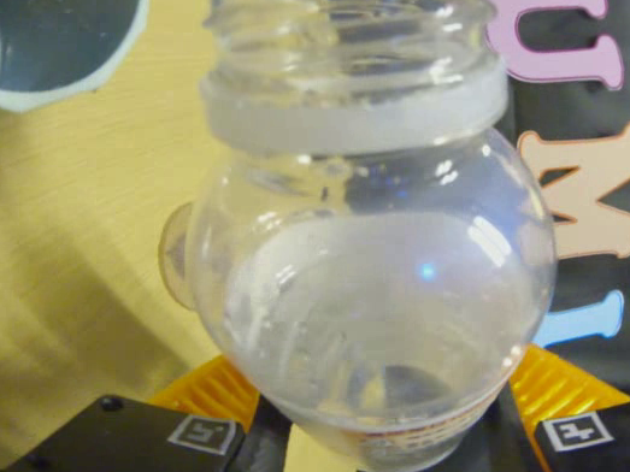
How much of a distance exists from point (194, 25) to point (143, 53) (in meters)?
0.07

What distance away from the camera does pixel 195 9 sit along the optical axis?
0.26m

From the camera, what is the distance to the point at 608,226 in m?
0.71

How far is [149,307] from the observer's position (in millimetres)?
223

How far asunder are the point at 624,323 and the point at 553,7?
91.6 cm

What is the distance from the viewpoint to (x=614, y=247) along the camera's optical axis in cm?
72.0

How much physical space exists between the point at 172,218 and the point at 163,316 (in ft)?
0.24

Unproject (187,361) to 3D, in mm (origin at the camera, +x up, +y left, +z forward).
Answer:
(-99, 89, 246)

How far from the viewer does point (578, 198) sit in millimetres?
711

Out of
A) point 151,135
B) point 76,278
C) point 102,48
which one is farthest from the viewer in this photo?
point 151,135

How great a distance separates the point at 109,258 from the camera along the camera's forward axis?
196 mm

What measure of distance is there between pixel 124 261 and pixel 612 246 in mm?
932

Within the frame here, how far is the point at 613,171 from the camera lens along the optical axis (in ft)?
2.18

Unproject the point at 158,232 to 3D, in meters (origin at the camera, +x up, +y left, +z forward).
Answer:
(-0.001, 0.099, 0.238)

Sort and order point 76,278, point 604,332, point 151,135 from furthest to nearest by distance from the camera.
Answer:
point 604,332, point 151,135, point 76,278

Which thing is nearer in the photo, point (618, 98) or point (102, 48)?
point (102, 48)

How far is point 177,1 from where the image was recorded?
0.23 m

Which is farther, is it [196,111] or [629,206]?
[629,206]

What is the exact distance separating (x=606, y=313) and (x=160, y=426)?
1.04 m

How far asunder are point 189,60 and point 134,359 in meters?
0.24

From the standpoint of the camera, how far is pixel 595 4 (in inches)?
21.38

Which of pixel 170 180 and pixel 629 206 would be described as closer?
pixel 170 180

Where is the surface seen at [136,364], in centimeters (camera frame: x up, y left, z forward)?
(-8.8, 10.6, 20.2)
